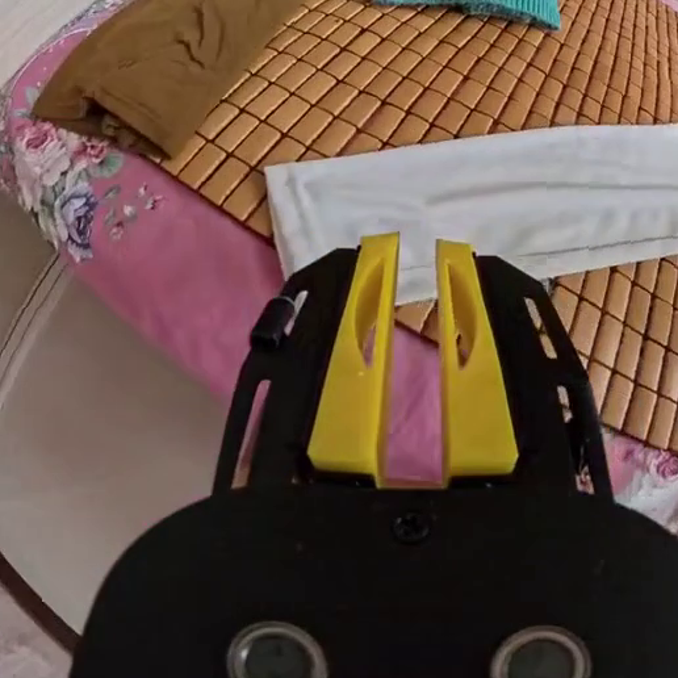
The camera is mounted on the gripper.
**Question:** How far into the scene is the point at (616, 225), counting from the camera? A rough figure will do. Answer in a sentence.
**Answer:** By my estimate, the point at (616, 225) is 25 centimeters from the camera.

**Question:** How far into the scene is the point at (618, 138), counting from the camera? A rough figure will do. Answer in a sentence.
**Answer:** By my estimate, the point at (618, 138) is 27 centimeters from the camera.

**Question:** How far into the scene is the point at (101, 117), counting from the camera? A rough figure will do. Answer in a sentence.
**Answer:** By my estimate, the point at (101, 117) is 26 centimeters from the camera.

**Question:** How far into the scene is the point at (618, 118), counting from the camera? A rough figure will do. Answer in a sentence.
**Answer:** By my estimate, the point at (618, 118) is 28 centimeters from the camera.

